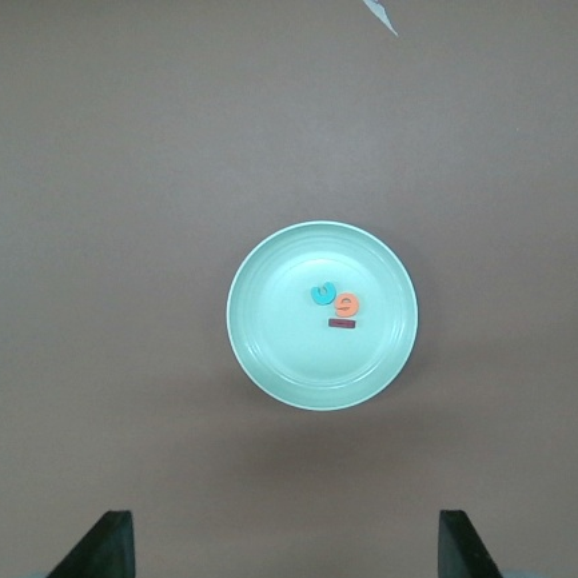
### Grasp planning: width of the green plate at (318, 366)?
The green plate at (318, 366): about 7.7 inches.

